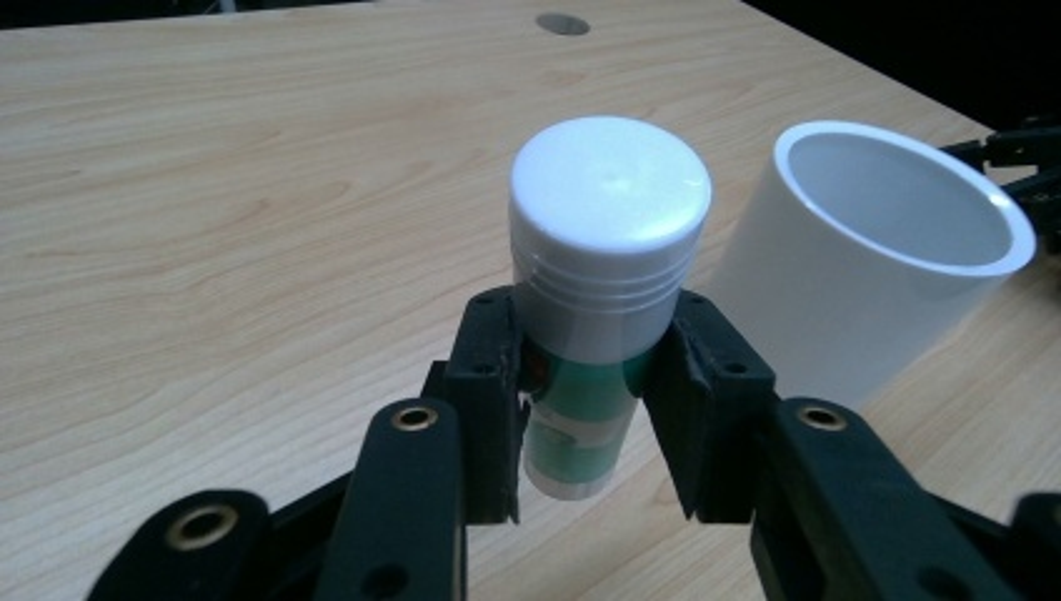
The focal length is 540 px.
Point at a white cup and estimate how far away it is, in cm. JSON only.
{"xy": [834, 229], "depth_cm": 16.4}
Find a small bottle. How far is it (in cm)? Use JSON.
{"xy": [609, 204], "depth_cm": 7.0}
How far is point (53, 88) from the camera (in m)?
0.317
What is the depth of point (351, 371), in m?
0.218
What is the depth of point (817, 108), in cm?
44.3
